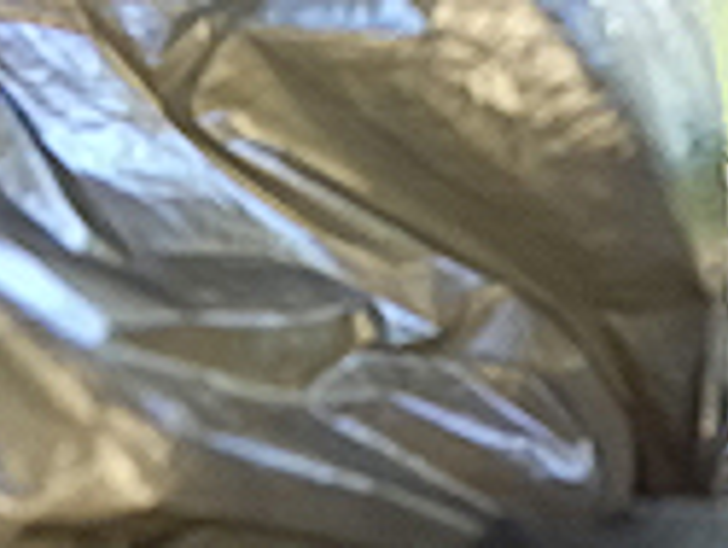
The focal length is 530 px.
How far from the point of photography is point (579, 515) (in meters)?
0.12

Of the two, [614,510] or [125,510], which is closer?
[125,510]

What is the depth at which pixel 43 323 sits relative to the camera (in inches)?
3.53

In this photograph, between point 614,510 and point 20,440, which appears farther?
point 614,510

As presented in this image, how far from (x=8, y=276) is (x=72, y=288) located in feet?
0.04

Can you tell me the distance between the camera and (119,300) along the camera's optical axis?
0.325ft

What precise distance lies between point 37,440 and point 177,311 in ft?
0.11

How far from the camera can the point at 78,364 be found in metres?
0.09

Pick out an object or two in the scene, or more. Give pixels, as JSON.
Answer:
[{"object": "trash bag", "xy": [329, 294]}]

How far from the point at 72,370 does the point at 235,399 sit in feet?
0.09

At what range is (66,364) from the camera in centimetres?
8.7

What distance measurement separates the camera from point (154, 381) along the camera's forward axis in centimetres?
9.3

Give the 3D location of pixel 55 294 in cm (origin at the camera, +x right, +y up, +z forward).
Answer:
(-5.6, -0.4, 9.4)

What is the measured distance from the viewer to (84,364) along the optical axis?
89 millimetres

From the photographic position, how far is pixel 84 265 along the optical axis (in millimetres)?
100

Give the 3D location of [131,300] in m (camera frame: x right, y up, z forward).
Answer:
(-0.045, -0.005, 0.100)

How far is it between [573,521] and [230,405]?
0.08 metres
